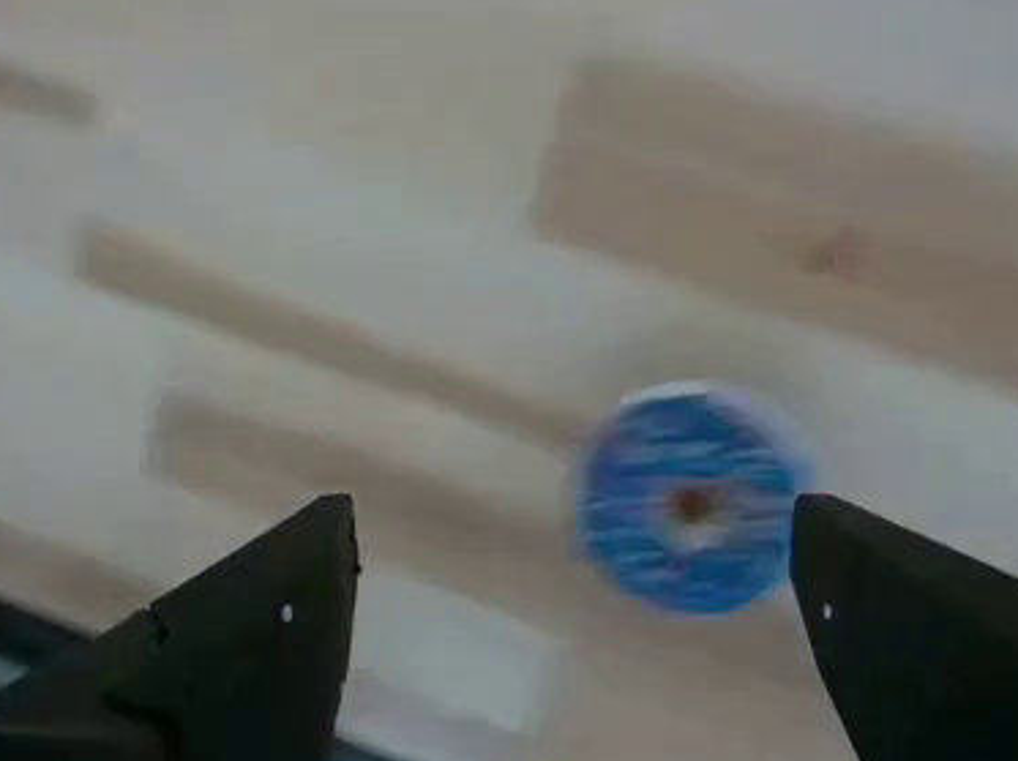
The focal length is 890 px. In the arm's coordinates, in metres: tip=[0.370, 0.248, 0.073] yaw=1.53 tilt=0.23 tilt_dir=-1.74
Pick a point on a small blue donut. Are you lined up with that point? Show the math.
Small blue donut: at (694, 505)
Spot straight below the gripper: (634, 342)
Error right in the image ~ 0.014 m
Error up in the image ~ -0.028 m
Image right, in the arm's axes = (cos(yaw), sin(yaw)) = (cos(1.53), sin(1.53)) = (0.041, 0.999)
Image up, in the arm's axes = (-sin(yaw), cos(yaw)) = (-0.999, 0.041)
Move = error right * image right + error up * image up = 0.014 * (0.041, 0.999) + (-0.028) * (-0.999, 0.041) = (0.029, 0.013) m
New position = tip + move = (0.370, 0.248) + (0.029, 0.013) = (0.399, 0.261) m
Length of the move = sqrt(0.029**2 + 0.013**2) = 0.032 m
Lined up (within 0.02 m)? 0.032 >= 0.02, so no
